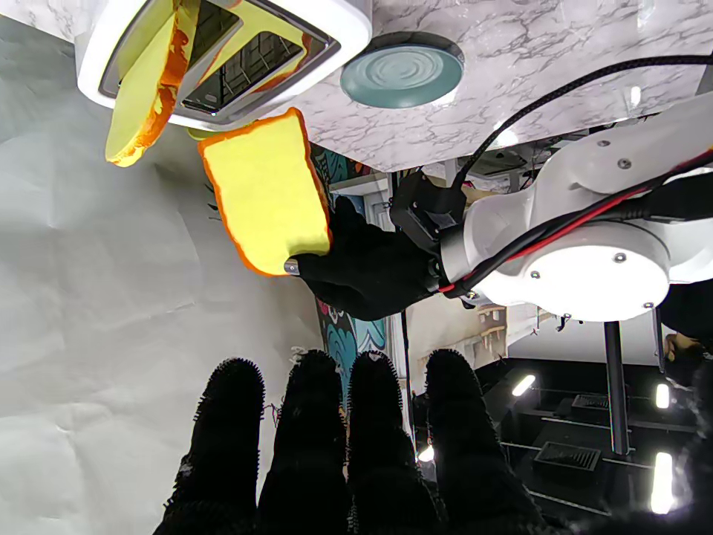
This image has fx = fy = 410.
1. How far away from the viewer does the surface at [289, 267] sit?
38.1 centimeters
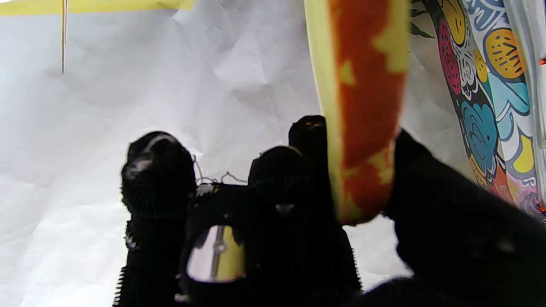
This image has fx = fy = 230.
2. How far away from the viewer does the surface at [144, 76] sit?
63.3 centimeters
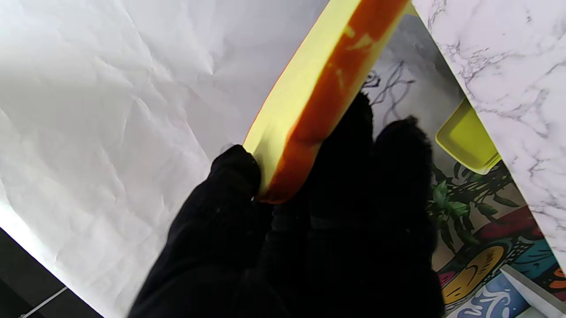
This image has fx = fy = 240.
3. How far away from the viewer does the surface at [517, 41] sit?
27.3 centimeters
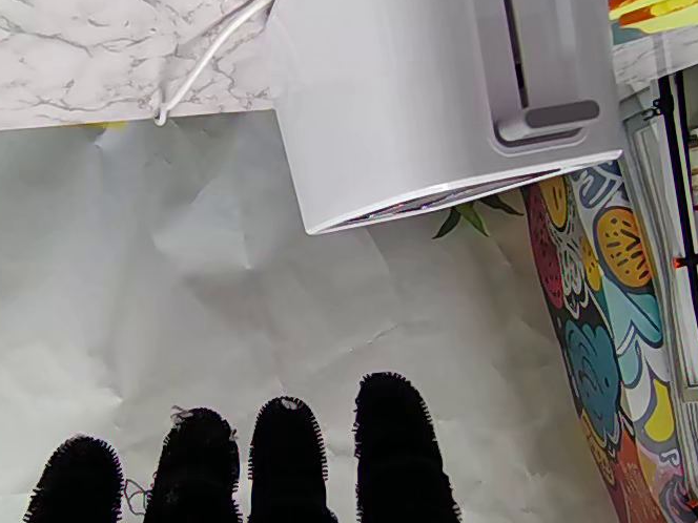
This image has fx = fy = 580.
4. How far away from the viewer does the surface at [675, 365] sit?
137.1 centimeters
